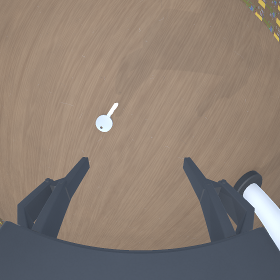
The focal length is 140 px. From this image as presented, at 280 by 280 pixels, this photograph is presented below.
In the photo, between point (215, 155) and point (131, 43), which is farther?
point (215, 155)

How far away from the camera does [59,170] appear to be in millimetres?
238

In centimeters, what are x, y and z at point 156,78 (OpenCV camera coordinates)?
(2.3, -8.9, 18.8)

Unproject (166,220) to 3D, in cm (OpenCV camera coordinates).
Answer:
(6.2, 19.0, 29.0)

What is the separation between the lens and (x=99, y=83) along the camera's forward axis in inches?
7.42

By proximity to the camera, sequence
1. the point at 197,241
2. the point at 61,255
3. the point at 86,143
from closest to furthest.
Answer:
the point at 61,255 < the point at 86,143 < the point at 197,241

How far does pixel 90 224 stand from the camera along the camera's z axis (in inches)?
11.57

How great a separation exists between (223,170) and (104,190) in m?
0.241

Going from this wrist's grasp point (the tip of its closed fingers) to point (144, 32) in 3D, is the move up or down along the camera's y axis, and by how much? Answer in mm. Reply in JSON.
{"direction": "up", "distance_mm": 182}

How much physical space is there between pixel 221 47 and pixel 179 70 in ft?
0.303

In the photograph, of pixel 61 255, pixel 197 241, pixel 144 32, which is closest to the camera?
pixel 61 255

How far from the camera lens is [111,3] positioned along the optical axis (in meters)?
0.142

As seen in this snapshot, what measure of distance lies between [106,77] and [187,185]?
0.237 meters

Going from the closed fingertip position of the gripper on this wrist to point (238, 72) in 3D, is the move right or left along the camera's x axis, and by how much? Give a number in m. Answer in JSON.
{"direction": "right", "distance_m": 0.175}

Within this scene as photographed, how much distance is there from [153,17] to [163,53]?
63 millimetres

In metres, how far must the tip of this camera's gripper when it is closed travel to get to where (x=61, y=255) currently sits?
0.119

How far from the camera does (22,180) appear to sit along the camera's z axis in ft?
0.822

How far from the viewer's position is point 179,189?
0.842 ft

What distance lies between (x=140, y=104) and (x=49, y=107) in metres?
0.153

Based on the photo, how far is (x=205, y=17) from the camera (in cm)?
14.9

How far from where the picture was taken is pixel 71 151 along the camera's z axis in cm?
22.5

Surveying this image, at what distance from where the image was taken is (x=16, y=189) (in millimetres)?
262

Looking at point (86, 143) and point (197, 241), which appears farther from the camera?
point (197, 241)

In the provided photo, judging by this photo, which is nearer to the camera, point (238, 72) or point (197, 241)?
point (238, 72)

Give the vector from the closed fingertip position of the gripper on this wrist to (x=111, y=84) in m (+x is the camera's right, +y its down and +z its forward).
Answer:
(-0.037, -0.106, 0.040)

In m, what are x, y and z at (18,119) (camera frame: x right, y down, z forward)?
(-0.236, -0.040, 0.201)

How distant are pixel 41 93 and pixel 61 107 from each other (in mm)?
48
